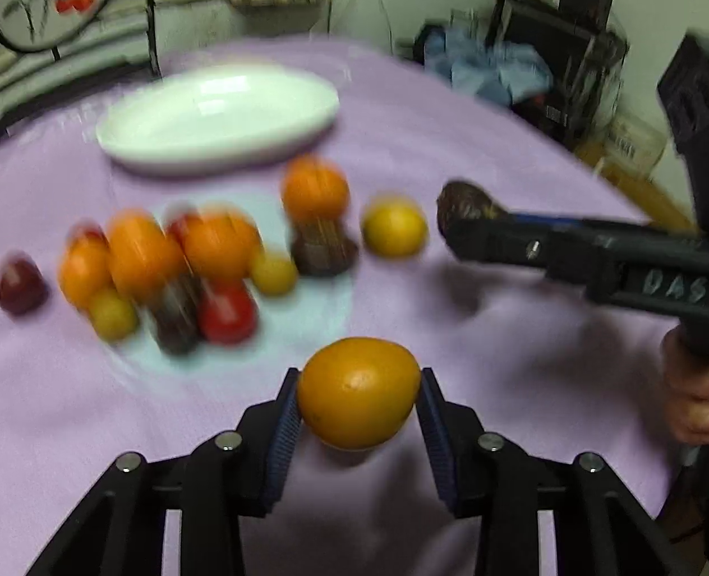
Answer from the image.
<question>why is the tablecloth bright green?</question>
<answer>it's not green, it's light purple</answer>
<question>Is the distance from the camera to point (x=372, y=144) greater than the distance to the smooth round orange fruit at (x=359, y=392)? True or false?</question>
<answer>True</answer>
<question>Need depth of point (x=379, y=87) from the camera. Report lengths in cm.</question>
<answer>42.9</answer>
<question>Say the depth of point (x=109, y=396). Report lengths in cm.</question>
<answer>13.2</answer>
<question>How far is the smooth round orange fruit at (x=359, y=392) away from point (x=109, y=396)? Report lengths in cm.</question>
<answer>13.0</answer>
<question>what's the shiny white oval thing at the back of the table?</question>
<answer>it's an empty white plate or shallow dish.</answer>
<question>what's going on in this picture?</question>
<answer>a black gripper is holding an orange-yellow fruit over a purple-covered table with a pile of assorted fruit, a white dish, and another gripper held by a hand on the right.</answer>
